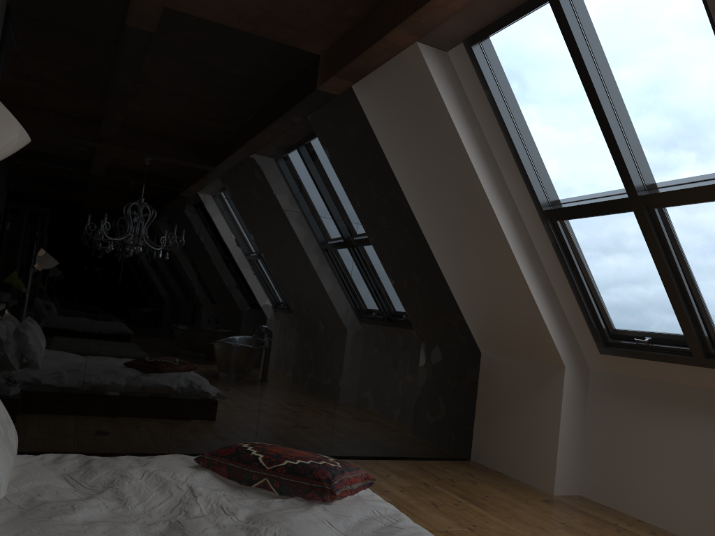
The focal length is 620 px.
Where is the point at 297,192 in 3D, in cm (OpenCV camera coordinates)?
(-50, -62, 514)

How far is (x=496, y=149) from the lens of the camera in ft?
15.1

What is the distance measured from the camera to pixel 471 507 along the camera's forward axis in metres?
4.23

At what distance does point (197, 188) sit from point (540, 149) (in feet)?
8.42

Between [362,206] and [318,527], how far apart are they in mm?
3442

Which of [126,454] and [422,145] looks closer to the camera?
[126,454]

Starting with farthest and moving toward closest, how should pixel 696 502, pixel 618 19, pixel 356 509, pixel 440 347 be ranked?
1. pixel 440 347
2. pixel 696 502
3. pixel 618 19
4. pixel 356 509

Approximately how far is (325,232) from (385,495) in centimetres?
215

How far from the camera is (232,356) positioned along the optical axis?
487 cm

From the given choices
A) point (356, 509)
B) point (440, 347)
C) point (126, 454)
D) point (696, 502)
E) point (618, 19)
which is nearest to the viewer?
point (356, 509)

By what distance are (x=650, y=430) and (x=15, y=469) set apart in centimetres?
401

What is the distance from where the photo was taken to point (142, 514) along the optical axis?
231 centimetres

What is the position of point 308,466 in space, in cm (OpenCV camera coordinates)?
(-21, 87, 272)

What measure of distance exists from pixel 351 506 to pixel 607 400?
3.00 m

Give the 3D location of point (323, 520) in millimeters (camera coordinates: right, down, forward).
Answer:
(-130, 972, 2378)

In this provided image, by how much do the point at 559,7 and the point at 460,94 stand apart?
1097 mm

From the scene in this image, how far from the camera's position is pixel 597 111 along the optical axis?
3.69 m

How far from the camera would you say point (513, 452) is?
530 centimetres

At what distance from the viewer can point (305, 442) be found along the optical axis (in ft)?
16.8

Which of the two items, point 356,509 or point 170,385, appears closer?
point 356,509

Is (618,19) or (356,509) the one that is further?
(618,19)

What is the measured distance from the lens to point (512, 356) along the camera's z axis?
5473 millimetres

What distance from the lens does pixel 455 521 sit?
12.7 feet
